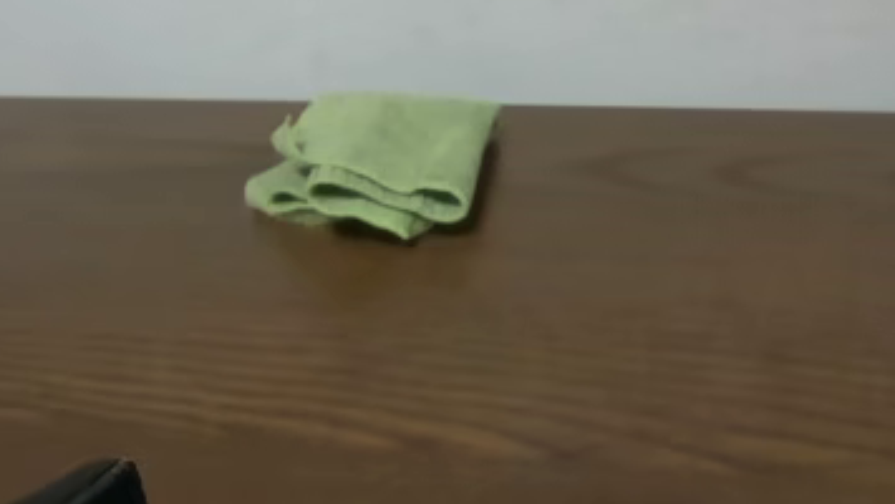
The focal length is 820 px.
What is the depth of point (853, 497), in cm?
30.1
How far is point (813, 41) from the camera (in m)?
0.604
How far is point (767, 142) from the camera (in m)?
0.561
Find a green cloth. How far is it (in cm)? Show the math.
Position in the image: (376, 149)
Endpoints: (274, 145), (478, 175)
Span in the image = √((478 − 274)² + (175 − 145)²) = 206 px
True span ≈ 12.7 cm
Depth = focal length × true span / span in the image = 820 × 12.7 / 206 = 50.6 cm
